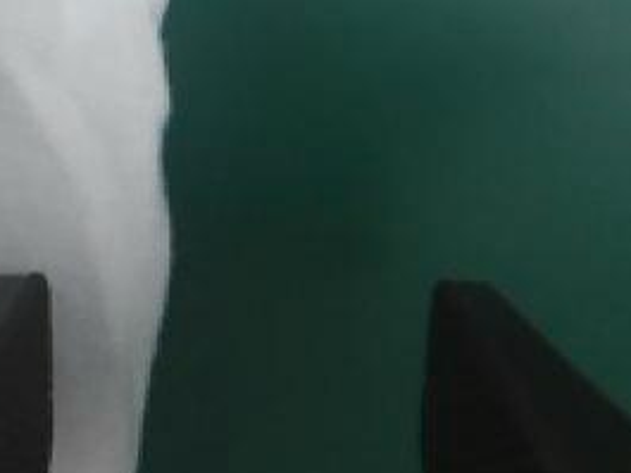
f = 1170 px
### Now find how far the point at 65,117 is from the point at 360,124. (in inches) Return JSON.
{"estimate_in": 1.4}

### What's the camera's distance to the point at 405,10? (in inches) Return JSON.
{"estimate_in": 5.4}

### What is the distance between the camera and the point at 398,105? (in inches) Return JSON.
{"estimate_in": 5.5}

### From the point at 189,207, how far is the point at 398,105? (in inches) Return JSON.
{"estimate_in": 1.1}

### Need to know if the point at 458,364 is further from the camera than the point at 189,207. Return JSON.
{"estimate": false}

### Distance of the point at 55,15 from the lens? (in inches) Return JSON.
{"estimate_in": 4.8}

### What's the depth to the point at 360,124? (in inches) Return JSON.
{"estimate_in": 5.6}

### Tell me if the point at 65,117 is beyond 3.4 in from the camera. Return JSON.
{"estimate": true}

